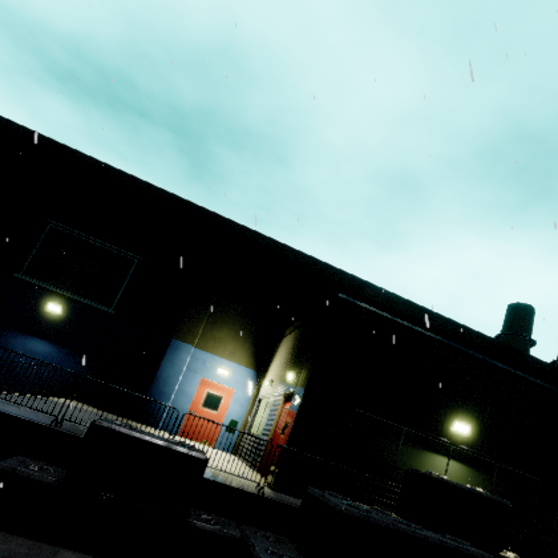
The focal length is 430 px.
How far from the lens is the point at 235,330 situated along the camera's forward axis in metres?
18.5

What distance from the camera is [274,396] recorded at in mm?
14732

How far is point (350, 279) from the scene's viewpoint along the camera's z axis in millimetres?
19659

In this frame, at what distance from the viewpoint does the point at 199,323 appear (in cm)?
1808

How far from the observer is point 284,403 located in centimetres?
1296

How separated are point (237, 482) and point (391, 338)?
5477 mm

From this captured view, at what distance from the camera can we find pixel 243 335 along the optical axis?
1853 cm

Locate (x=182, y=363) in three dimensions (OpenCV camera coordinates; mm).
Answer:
(-3866, 3623, 17449)

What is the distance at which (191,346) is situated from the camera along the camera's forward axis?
17.7 metres

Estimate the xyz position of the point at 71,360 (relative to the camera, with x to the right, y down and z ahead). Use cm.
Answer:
(-808, 339, 1707)

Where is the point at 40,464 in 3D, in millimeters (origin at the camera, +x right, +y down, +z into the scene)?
(-3814, 3055, 6883)

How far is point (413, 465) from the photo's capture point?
10.5 metres

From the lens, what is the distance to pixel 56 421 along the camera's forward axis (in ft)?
25.9
